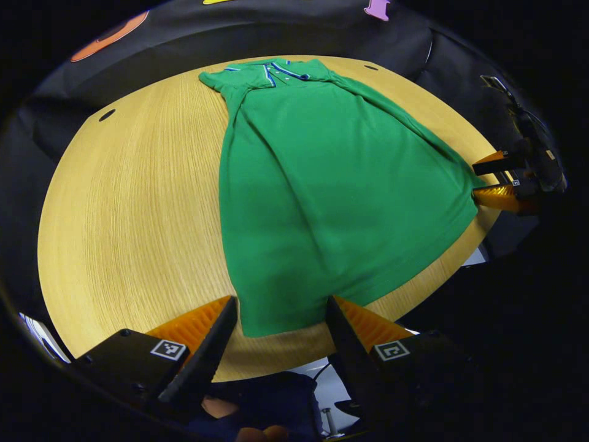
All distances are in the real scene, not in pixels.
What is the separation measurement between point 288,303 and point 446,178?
25.8cm

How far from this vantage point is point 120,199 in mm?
153

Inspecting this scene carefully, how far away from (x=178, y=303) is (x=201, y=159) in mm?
160

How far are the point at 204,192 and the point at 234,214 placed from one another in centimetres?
4.1

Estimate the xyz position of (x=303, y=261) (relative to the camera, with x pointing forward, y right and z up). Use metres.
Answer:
(0.145, 0.007, -0.034)

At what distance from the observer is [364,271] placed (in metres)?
0.146

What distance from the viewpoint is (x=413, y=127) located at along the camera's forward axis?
9.15 inches

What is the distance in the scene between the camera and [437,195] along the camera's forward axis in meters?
0.186

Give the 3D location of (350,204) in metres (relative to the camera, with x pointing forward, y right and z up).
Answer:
(0.169, 0.050, 0.017)

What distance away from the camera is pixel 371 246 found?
0.155 metres

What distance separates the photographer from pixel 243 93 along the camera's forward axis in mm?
241

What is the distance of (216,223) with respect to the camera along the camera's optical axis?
0.503ft

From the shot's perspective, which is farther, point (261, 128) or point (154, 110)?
point (154, 110)

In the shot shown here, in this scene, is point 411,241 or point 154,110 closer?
point 411,241

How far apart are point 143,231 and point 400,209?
0.806 ft

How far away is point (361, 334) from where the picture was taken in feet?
0.284

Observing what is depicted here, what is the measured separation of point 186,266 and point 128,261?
2.56 inches

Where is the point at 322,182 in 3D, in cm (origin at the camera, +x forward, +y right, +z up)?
(17.7, 2.6, 4.0)

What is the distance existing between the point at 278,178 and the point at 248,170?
0.101 feet

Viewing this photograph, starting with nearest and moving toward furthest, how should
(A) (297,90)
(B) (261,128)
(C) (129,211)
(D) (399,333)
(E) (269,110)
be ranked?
(D) (399,333), (C) (129,211), (B) (261,128), (E) (269,110), (A) (297,90)

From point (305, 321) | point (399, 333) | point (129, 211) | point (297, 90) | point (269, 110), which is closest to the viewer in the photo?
point (399, 333)

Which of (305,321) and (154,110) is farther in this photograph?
(154,110)

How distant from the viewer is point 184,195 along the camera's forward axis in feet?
0.531
